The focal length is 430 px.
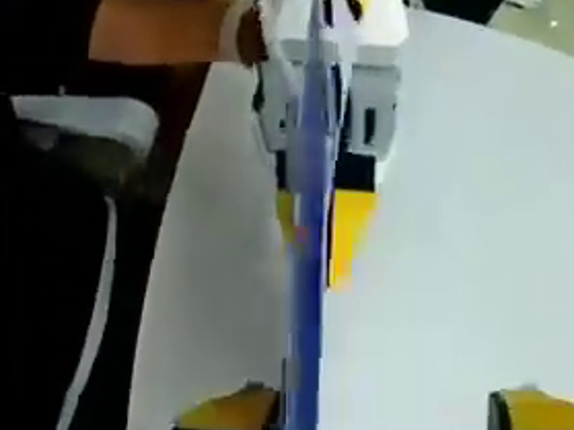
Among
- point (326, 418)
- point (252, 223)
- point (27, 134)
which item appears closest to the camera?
point (326, 418)

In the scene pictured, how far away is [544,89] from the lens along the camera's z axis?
0.53m

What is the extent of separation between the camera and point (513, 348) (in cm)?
36.9

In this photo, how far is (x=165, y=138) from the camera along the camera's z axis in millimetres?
621

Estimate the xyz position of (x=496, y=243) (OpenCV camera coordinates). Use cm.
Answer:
(22.0, 3.2, 41.9)

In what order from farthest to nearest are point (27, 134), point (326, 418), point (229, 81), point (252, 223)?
point (27, 134) > point (229, 81) > point (252, 223) > point (326, 418)

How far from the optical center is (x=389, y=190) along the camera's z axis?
0.44 meters

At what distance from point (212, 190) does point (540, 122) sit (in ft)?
1.41

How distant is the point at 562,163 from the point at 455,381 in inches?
12.76

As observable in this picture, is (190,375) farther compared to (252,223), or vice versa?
(252,223)

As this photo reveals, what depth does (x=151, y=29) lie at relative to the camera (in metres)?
0.40

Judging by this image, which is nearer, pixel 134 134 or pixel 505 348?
pixel 505 348

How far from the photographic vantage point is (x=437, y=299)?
39.0 centimetres

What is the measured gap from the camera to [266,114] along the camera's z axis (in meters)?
0.24

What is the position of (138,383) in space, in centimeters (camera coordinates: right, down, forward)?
(-13.4, 14.3, 34.2)

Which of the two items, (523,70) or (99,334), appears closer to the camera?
(99,334)

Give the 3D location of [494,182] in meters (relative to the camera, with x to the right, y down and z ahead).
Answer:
(0.236, -0.037, 0.453)

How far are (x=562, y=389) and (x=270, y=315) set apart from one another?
30.3 cm

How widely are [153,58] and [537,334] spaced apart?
49.1 centimetres

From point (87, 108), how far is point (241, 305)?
1.257ft

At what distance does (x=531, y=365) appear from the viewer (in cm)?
36.1

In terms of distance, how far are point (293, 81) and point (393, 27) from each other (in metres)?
0.06

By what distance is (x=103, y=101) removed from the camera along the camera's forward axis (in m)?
0.56
